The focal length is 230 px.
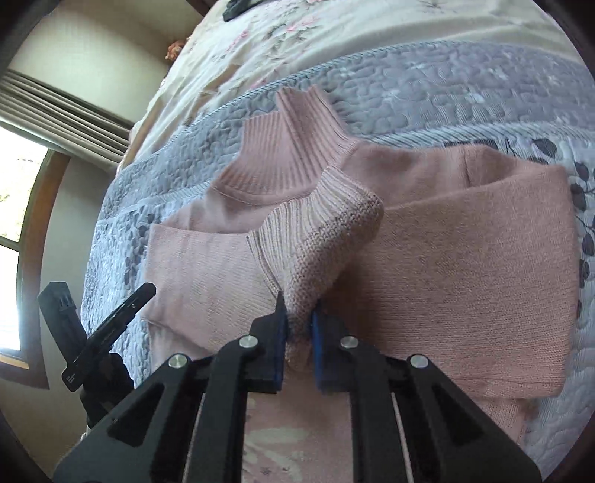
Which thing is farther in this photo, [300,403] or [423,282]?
[300,403]

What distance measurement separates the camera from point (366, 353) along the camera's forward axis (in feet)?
0.228

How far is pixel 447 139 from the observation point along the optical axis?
150 mm

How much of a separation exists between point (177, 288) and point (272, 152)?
20.3 cm

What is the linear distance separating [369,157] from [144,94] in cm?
171.6

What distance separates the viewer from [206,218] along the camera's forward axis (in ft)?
0.924

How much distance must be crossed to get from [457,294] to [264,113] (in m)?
0.328

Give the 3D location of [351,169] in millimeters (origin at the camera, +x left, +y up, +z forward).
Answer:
(-46, 63, 184)

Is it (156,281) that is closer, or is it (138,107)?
(156,281)

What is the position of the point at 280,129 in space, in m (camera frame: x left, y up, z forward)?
(0.023, 0.147, 0.268)

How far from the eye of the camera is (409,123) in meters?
0.174

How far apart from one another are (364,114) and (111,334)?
0.350 meters

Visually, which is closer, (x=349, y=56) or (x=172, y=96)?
(x=349, y=56)

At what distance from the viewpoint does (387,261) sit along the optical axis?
152 millimetres

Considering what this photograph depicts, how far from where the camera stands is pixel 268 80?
290mm

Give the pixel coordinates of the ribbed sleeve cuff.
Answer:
(327,219)

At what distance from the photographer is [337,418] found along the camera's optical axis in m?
0.136

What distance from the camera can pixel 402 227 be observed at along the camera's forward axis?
0.495 feet
